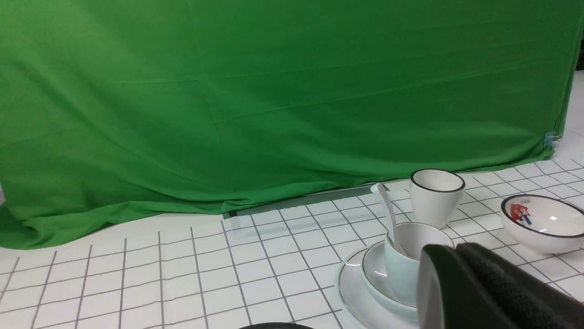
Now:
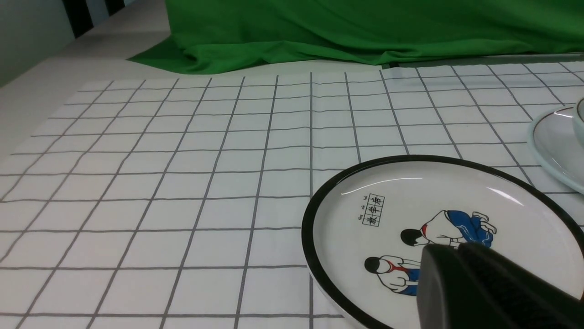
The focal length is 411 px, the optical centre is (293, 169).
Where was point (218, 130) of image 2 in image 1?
[68, 321]
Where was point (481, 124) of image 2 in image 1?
[304, 271]
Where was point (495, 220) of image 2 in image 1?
out of view
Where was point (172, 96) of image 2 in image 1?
[13, 282]
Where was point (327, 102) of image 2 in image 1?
[176, 266]
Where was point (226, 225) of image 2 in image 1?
out of view
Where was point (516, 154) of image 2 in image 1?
[330, 299]
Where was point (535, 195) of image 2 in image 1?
out of view
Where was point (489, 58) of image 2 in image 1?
[308, 197]
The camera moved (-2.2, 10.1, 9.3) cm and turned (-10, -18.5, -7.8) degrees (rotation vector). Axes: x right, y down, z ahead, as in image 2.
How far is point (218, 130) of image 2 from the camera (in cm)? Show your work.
Same point in image 1: (68, 321)
Lens distortion: small
With the camera's turn undone = (68, 321) rotated by (10, 18.5, 7.8) degrees = (213, 213)
Parallax in y = 213 - 130 = 83 px
Pixels from centre = 213 - 169 = 44 px
Depth = (focal length * move down - pixels from centre * move ahead) / parallax = (411 * 10.1 - 44 * 9.3) / 83 = (4151.1 - 409.2) / 83 = 3741.9 / 83 = 45.1 cm
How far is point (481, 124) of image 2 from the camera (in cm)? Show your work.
Same point in image 1: (304, 271)
Lens distortion: small
With the camera's turn undone = (304, 271) rotated by (10, 18.5, 7.8) degrees = (431, 210)
Parallax in y = 210 - 124 = 86 px
Pixels from centre = 210 - 169 = 41 px
Depth = (focal length * move down - pixels from centre * move ahead) / parallax = (411 * 10.1 - 41 * 9.3) / 86 = (4151.1 - 381.3) / 86 = 3769.8 / 86 = 43.8 cm
